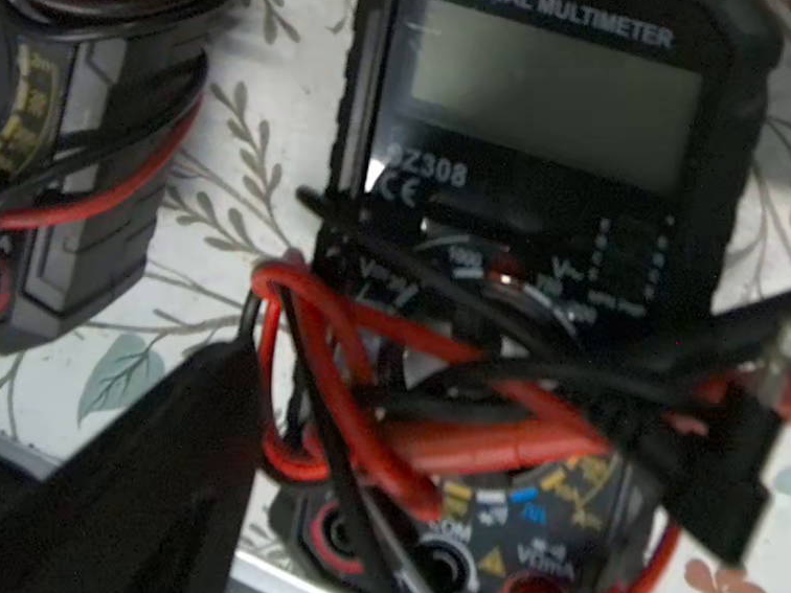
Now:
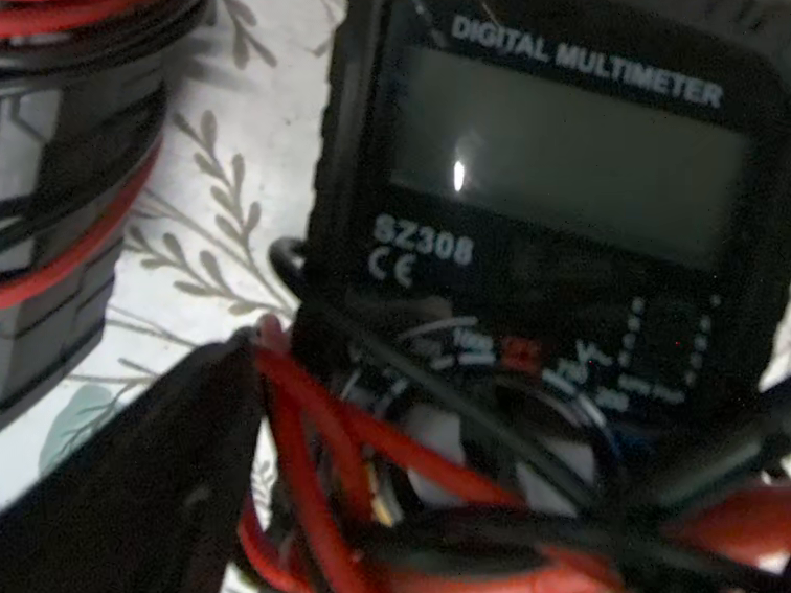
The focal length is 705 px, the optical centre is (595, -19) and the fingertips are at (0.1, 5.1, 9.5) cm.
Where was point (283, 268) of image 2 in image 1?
[307, 197]
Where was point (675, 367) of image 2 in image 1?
[636, 282]
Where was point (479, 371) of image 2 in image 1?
[464, 275]
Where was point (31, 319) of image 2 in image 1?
[91, 239]
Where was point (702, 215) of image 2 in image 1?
[658, 145]
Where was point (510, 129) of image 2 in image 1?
[500, 68]
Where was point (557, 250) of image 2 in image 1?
[537, 175]
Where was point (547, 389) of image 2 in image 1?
[526, 301]
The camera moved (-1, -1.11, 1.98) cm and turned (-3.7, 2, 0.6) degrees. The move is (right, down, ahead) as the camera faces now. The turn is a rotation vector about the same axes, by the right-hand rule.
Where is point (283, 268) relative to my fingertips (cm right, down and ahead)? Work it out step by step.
Match in image 1: (307, 197)
Lens distortion: small
Corrected for the turn = (307, 197) rotated by (3.7, -2, -0.6) degrees = (285, 154)
Shift in y = 154 - 268 = -114 px
Pixels from centre = 154 - (-19) = 173 px
Depth = (focal length · move down - pixels from centre · move ahead) / shift = (705 · (-1.11) - 173 · 1.98) / (-114) = (-782.55 - 342.54) / (-114) = -1125.09 / (-114) = 9.9 cm
Right of the camera ≈ -4.4 cm
Down from the camera ≈ 3.8 cm
Offset = (right, down, depth) - fingertips = (-4.4, 3.8, 9.9) - (0.1, 5.1, 9.5) = (-4.5, -1.3, 0.4) cm
Between the fingers? maybe
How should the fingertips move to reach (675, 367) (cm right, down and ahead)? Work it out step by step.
Match in image 1: (636, 282)
Lens distortion: small
Corrected for the turn = (636, 282) rotated by (3.7, -2, -0.6) degrees = (613, 229)
Shift in y = 229 - 367 = -138 px
Pixels from centre = 229 - (-19) = 248 px
Depth = (focal length · move down - pixels from centre · move ahead) / shift = (705 · (-1.11) - 248 · 1.98) / (-138) = (-782.55 - 491.04) / (-138) = -1273.59 / (-138) = 9.2 cm
Right of the camera ≈ 1.0 cm
Down from the camera ≈ 4.7 cm
Offset = (right, down, depth) - fingertips = (1.0, 4.7, 9.2) - (0.1, 5.1, 9.5) = (0.9, -0.4, -0.3) cm
Between the fingers? yes
